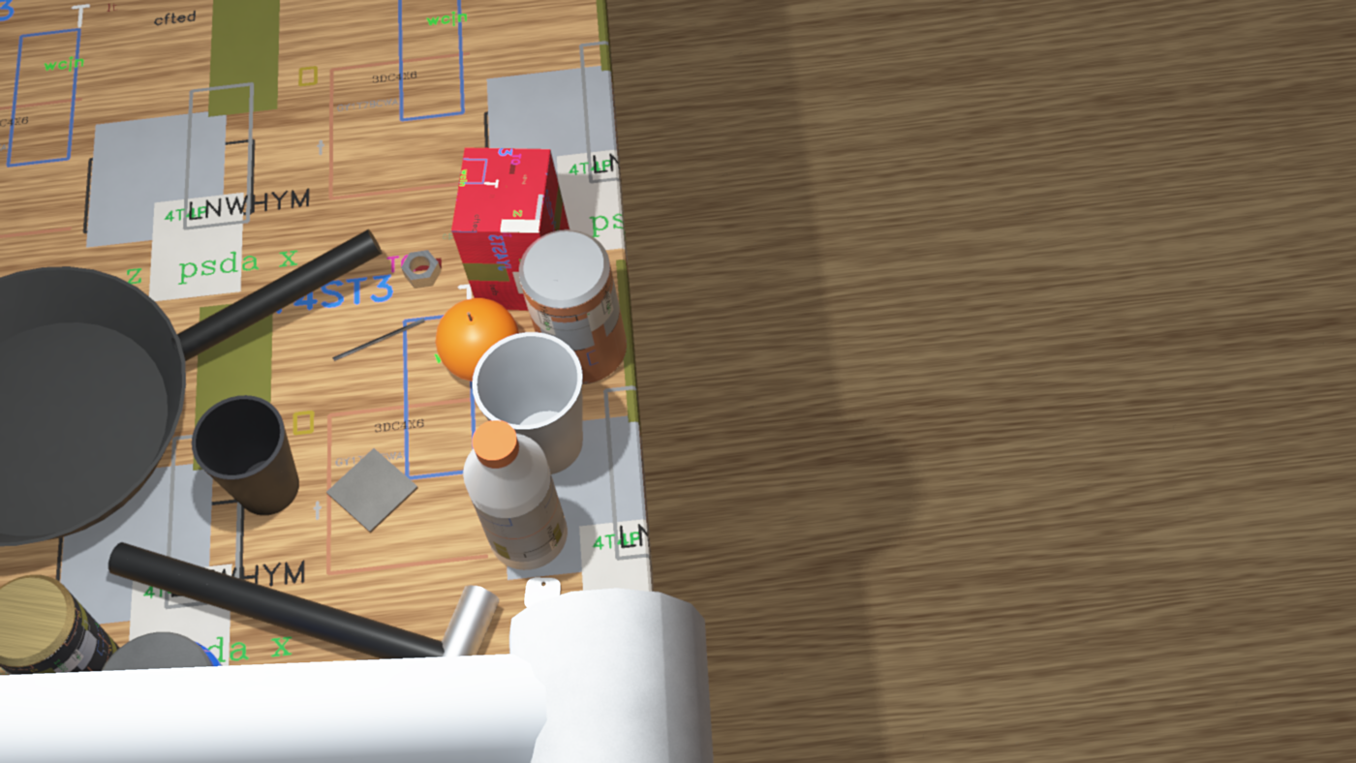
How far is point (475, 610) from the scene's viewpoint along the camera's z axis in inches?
55.82

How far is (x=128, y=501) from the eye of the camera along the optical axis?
151.0cm

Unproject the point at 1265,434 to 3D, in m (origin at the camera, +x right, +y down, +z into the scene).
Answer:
(0.658, 0.059, 2.242)

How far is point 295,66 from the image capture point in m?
1.702

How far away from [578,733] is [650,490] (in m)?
1.296

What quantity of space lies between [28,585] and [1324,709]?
1.348m

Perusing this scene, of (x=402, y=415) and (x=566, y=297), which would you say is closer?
(x=566, y=297)

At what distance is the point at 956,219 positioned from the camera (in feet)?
7.918

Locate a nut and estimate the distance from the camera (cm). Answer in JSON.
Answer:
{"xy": [419, 260], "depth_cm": 158.8}

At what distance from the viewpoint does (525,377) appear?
1477mm

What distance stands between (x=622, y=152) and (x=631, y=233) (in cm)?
12.2

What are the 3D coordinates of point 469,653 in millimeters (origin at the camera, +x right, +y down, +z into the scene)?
(-147, 191, 1408)

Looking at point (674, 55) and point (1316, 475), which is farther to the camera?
point (674, 55)

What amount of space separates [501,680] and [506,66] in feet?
2.616

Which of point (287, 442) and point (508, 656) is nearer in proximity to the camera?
point (508, 656)

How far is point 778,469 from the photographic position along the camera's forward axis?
7.457 ft

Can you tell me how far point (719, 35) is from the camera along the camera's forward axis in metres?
2.579

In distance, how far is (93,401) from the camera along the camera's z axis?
1554 millimetres
